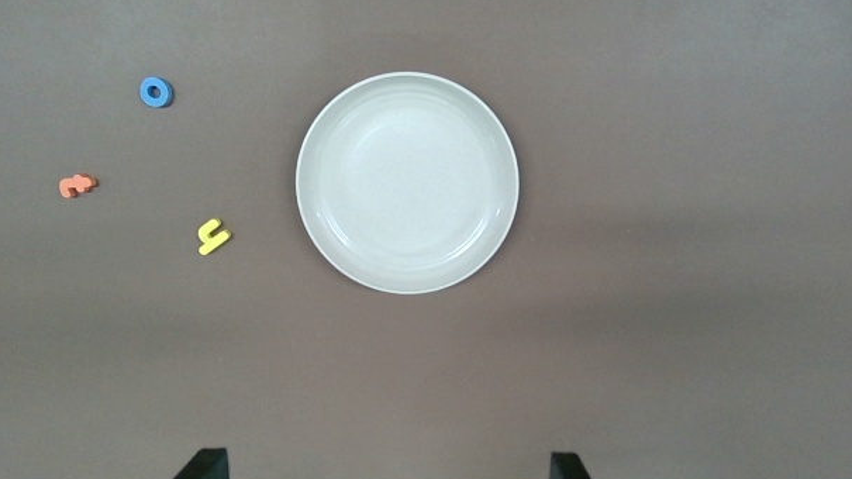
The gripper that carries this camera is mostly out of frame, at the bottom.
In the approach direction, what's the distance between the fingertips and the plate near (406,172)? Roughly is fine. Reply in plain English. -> 352 millimetres along the approach axis.
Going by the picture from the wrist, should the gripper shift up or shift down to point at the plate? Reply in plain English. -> Go up.
